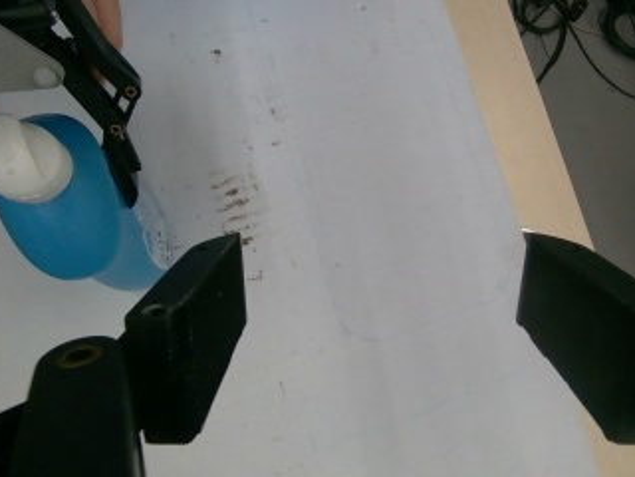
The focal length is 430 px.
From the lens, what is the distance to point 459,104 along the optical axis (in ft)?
1.427

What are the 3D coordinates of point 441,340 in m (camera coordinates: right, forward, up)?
(0.116, 0.395, -0.095)

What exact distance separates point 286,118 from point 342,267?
5.86 inches

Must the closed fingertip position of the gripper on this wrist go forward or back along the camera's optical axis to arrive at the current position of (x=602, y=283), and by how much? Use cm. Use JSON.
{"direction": "back", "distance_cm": 3.6}

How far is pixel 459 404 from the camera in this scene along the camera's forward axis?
388mm

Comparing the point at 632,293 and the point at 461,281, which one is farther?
the point at 461,281

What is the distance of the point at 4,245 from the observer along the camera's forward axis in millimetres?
360

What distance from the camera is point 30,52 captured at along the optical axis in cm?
15.2

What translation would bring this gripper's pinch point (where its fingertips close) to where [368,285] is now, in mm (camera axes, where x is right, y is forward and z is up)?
(31, 282, -36)

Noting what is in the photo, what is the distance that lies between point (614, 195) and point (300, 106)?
3.948 ft

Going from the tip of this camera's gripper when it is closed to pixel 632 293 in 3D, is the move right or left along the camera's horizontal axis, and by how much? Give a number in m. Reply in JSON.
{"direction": "right", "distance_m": 0.040}

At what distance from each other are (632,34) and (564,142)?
18.49 inches

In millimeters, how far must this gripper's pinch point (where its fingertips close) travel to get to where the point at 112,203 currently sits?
164

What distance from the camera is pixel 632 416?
7.0 centimetres

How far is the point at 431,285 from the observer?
40.1cm

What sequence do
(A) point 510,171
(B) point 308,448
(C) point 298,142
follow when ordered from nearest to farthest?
(B) point 308,448 < (C) point 298,142 < (A) point 510,171

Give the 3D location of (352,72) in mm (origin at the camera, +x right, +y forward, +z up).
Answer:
(35, 424, 164)

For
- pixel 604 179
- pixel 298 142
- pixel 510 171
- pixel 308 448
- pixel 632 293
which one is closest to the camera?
pixel 632 293

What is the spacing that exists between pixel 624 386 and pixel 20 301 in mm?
406

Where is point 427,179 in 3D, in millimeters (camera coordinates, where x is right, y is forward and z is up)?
(108, 417, 57)

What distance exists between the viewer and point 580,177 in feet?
3.985

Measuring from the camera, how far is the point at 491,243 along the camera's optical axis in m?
0.416

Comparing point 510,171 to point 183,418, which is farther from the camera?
point 510,171

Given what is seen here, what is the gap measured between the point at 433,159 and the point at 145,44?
11.39 inches

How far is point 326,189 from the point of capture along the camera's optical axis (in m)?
0.402

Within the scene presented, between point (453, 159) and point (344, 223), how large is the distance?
5.15 inches

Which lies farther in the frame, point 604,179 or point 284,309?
point 604,179
